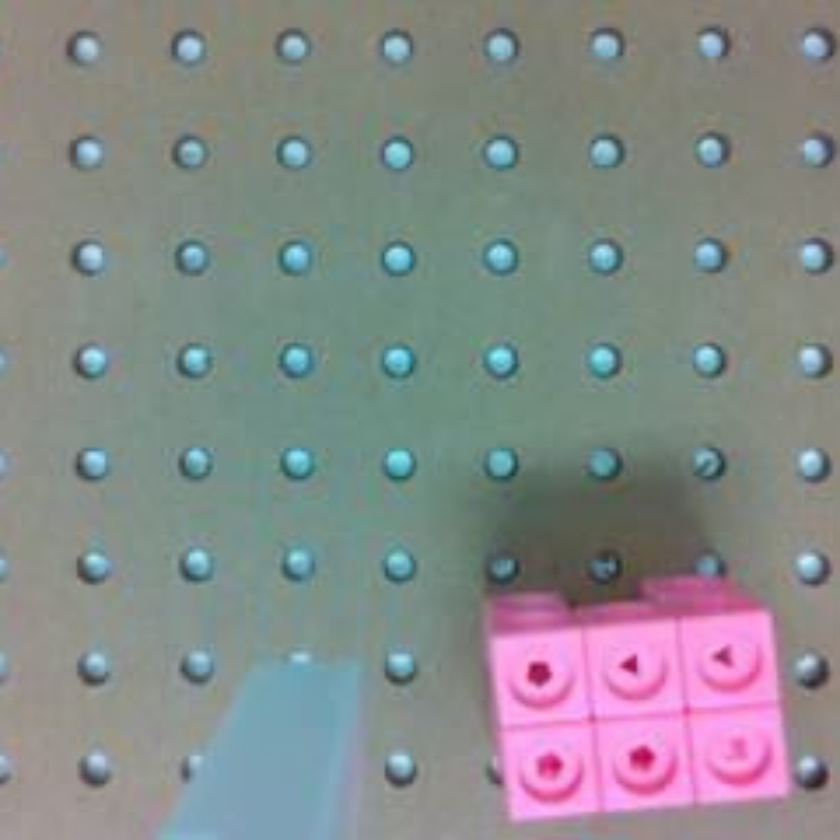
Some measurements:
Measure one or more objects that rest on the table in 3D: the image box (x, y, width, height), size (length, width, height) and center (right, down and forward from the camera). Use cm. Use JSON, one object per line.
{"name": "pink plastic block", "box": [483, 606, 105, 122], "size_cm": [2.1, 2.0, 4.0], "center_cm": [2.5, 5.2, 24.5]}

